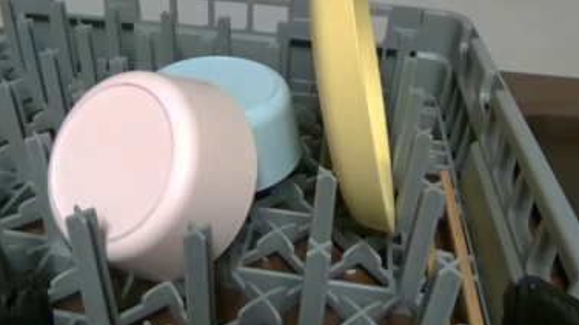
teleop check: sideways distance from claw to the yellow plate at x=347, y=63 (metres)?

Right: 0.034 m

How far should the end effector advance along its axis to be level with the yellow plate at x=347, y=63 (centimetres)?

14.2 cm

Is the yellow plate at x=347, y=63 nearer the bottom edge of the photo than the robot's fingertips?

No

